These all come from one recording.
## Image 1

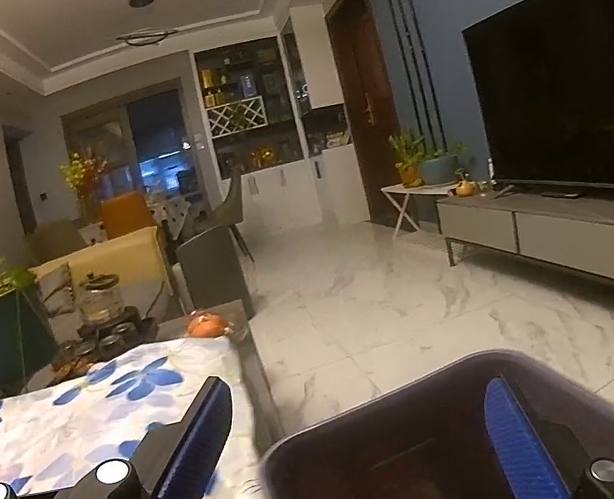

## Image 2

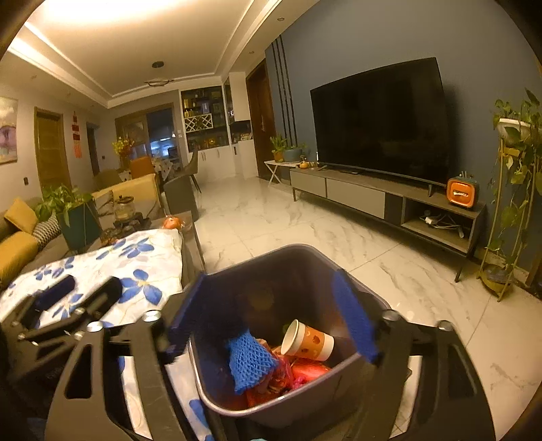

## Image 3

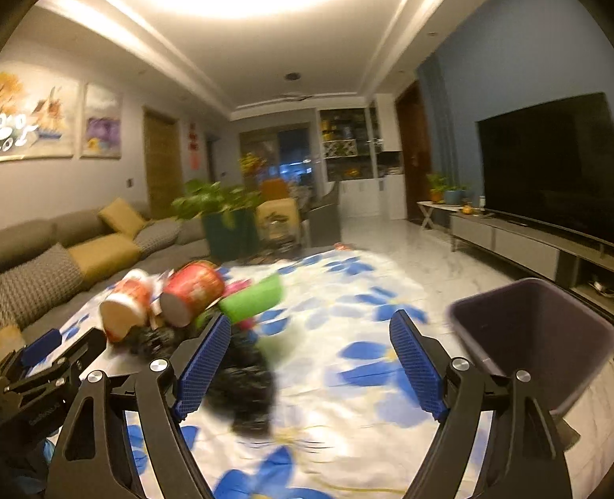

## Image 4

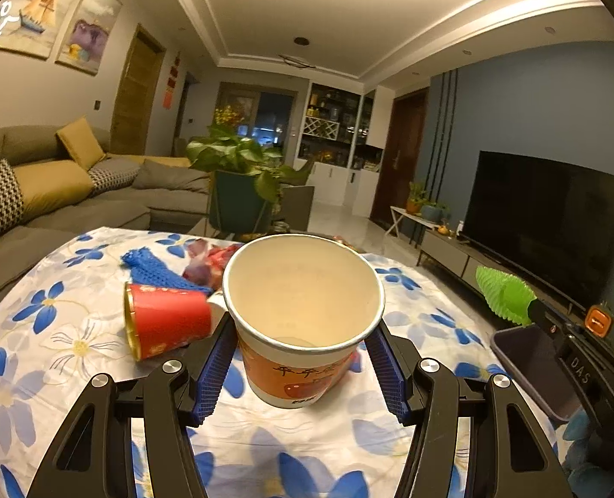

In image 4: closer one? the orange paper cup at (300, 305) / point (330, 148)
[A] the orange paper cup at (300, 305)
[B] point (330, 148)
A
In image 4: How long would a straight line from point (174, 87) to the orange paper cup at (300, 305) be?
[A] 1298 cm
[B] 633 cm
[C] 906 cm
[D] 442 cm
D
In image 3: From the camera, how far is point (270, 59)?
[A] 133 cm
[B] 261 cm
B
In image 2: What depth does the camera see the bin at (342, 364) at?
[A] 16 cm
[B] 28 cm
A
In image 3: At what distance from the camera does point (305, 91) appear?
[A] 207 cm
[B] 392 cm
B
